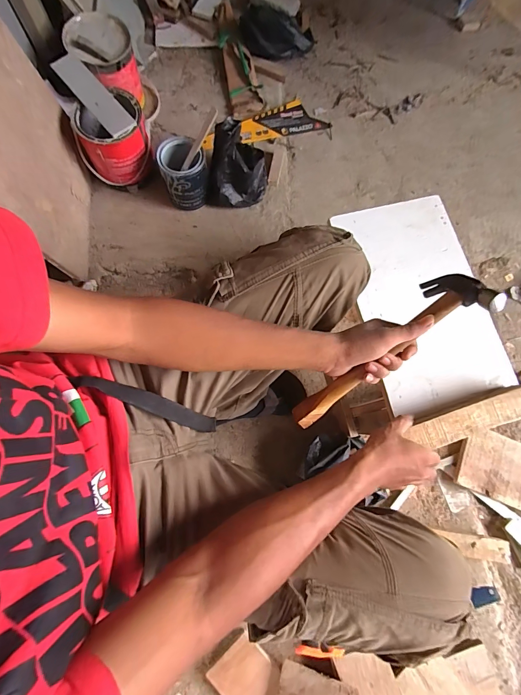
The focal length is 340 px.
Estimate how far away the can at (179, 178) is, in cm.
83.2
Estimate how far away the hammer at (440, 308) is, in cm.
45.1
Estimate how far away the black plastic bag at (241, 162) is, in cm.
84.6
